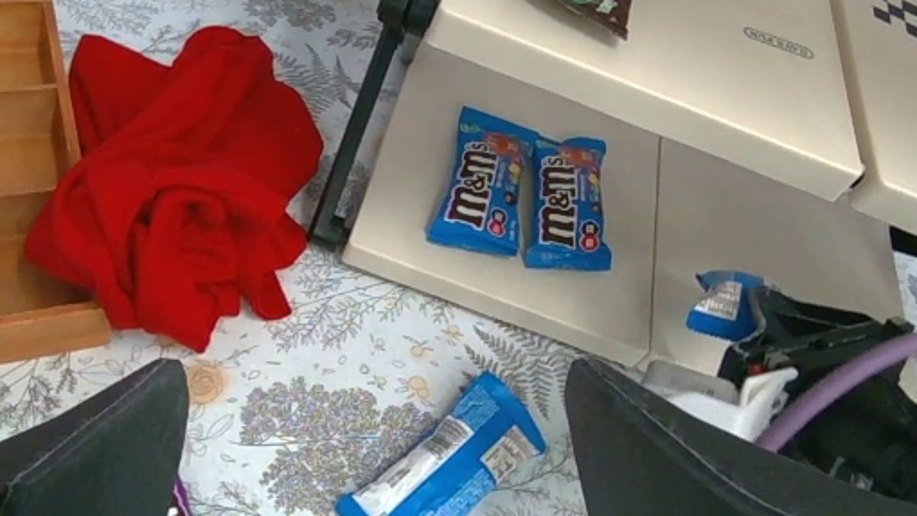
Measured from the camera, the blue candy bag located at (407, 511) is 45.6 centimeters away.
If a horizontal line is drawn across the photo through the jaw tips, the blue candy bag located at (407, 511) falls below it.
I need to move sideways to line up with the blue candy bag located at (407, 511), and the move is 1.1 centimeters to the right.
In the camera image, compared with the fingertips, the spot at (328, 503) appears lower.
